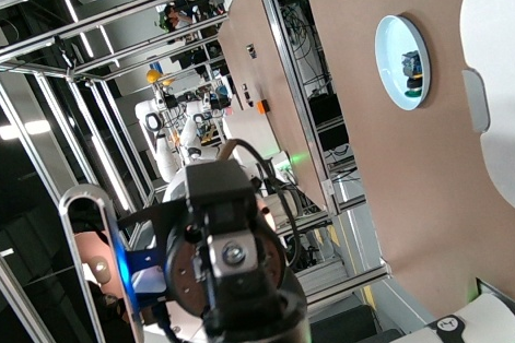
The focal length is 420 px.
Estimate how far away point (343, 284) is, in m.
1.533
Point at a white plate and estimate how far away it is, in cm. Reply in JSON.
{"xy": [399, 38], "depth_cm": 77.9}
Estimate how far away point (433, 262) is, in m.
1.064
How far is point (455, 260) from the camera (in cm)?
94.1
